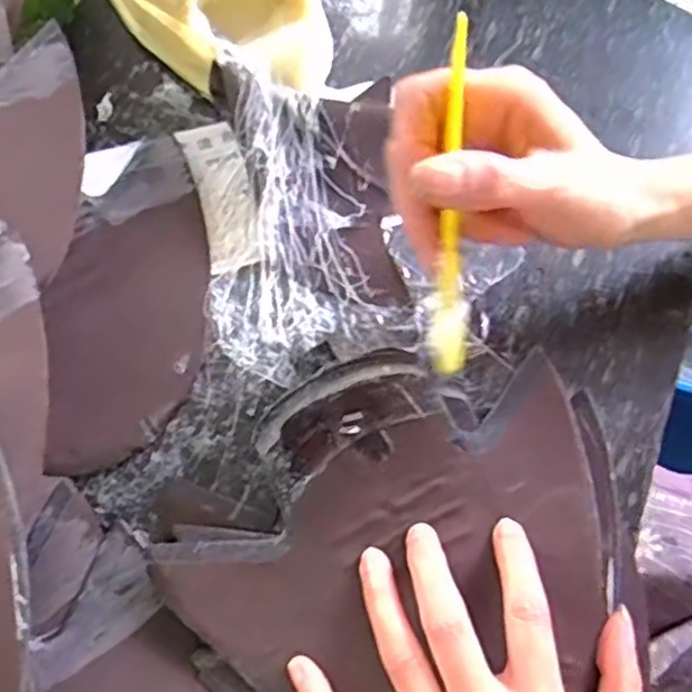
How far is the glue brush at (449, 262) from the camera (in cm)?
27.4
